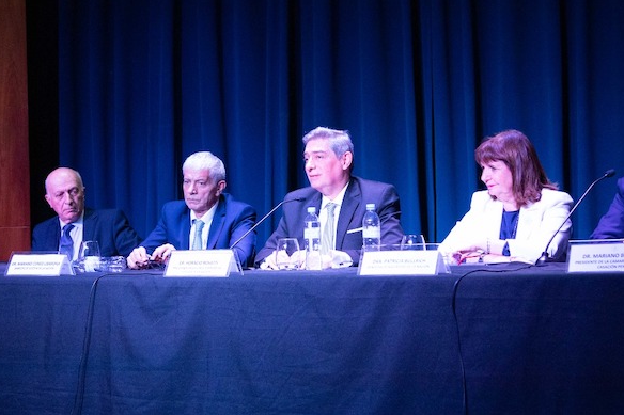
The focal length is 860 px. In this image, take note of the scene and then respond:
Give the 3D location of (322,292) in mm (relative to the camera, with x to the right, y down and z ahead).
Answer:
(27, 232, 2353)

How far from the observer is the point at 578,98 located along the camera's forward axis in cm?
465

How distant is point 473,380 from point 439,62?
295cm

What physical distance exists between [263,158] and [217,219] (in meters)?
1.41

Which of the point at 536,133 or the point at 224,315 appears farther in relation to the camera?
the point at 536,133

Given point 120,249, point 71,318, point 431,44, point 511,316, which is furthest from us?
point 431,44

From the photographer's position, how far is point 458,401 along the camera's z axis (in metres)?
2.22

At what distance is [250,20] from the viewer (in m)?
5.31

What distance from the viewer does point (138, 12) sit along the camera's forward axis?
219 inches

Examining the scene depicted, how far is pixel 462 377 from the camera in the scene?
222 cm

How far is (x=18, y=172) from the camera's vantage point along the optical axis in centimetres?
525

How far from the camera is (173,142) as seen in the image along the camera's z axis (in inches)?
215

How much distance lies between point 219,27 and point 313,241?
9.28ft

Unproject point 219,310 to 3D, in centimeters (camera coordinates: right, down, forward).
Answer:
(-26, 29, 244)

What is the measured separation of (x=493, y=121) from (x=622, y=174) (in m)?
0.73

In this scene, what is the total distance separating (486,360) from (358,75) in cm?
311

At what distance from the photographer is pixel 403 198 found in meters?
4.95

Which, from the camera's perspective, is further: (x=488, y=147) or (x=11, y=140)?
(x=11, y=140)

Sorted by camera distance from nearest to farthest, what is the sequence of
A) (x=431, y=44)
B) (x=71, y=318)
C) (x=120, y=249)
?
1. (x=71, y=318)
2. (x=120, y=249)
3. (x=431, y=44)

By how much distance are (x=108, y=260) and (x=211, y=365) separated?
0.78 m

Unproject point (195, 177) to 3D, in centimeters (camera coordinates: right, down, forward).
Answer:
(-54, -14, 389)

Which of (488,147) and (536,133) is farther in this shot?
(536,133)

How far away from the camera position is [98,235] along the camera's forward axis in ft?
13.5
